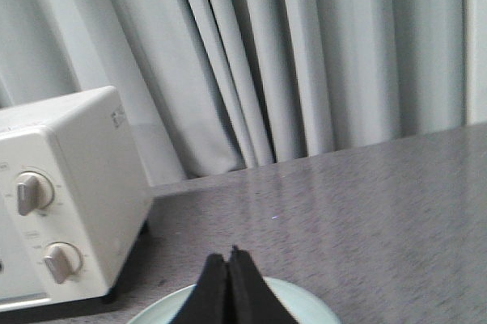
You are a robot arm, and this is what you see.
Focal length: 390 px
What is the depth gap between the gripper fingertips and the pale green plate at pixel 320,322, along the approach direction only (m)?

0.151 m

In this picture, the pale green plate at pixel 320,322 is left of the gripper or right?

right

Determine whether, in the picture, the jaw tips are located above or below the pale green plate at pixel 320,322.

above

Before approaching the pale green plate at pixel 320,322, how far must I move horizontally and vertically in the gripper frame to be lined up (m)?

0.071 m to the right / 0.146 m down

